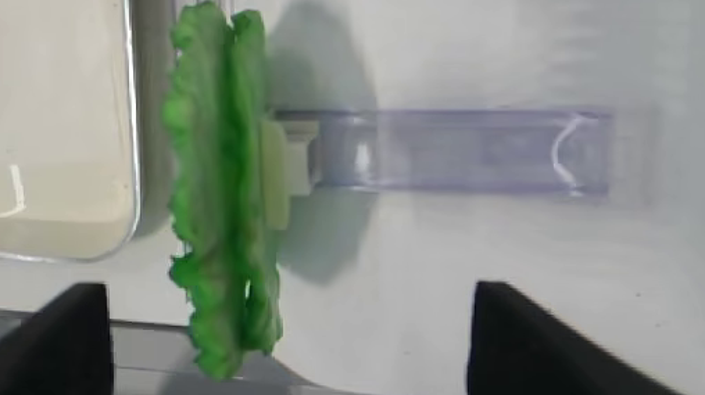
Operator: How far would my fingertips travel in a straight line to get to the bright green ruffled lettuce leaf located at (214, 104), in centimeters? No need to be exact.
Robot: 8 cm
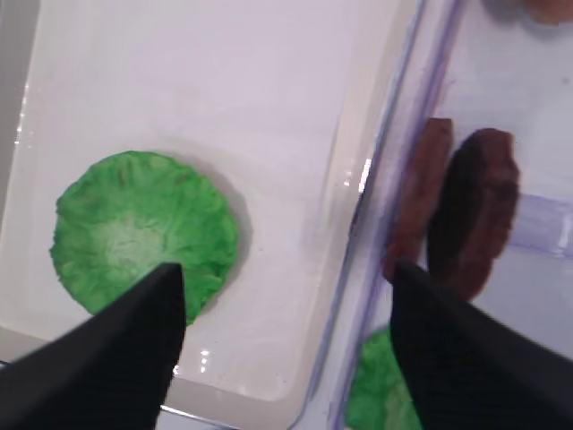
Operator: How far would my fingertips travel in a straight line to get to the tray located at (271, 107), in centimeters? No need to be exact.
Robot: 19 cm
